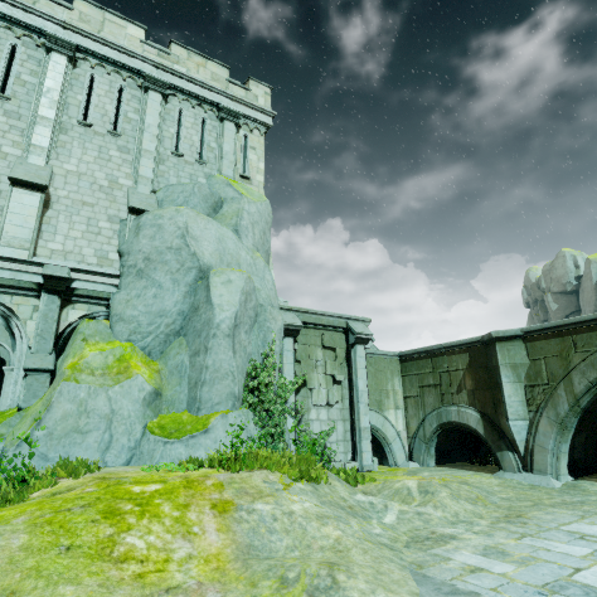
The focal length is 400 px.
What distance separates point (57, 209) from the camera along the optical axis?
1249 centimetres

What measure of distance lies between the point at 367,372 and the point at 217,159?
10.9 m

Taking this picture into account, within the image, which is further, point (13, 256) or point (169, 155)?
point (169, 155)

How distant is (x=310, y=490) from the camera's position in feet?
26.7

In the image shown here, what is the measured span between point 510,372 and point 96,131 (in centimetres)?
1675

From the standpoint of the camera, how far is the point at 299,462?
31.0 ft

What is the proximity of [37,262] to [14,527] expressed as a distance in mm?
8259

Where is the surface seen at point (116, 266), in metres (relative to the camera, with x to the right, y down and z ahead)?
(-5.81, -1.04, 12.91)

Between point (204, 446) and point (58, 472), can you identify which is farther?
point (204, 446)

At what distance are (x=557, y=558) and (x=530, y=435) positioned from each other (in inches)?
317

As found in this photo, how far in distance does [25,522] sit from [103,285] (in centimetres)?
800

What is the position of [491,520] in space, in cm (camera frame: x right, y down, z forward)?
(408, 468, 859)

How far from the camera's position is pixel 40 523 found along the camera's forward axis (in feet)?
17.7

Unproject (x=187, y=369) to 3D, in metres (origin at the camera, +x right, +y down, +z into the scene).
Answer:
(-3.12, 1.98, 11.40)

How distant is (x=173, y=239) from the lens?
12.4 meters

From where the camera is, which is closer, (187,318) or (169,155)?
(187,318)

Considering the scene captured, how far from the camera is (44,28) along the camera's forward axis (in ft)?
44.9

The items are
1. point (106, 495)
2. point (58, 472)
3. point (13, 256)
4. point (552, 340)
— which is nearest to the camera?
point (106, 495)

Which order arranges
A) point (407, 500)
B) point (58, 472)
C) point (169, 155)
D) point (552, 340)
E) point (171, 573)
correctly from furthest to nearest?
point (169, 155)
point (552, 340)
point (407, 500)
point (58, 472)
point (171, 573)

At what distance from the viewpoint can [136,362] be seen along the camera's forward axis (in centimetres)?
1118

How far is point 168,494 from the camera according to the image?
6.73 metres

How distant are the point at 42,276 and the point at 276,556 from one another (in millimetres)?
9559

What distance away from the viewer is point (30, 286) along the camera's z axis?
11.3 m
